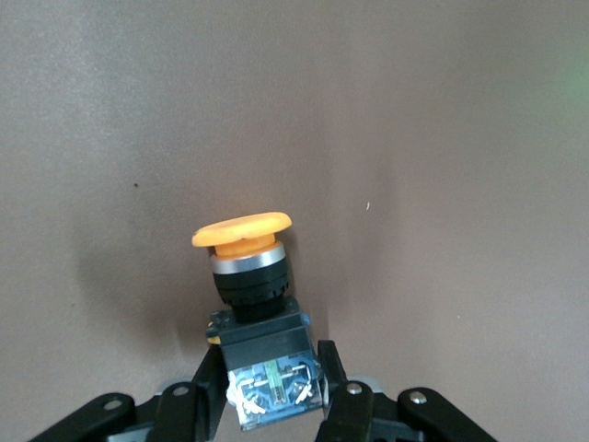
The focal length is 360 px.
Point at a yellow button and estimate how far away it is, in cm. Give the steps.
Location: (244, 232)
Endpoints: (198, 246), (289, 226)
Span in the image = √((289 − 198)² + (246 − 226)²) = 93 px
Actual span ≈ 3.5 cm
Depth = focal length × actual span / span in the image = 360 × 3.5 / 93 = 13.5 cm
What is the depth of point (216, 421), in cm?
13.8
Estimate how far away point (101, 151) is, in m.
0.143
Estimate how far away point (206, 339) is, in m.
0.154
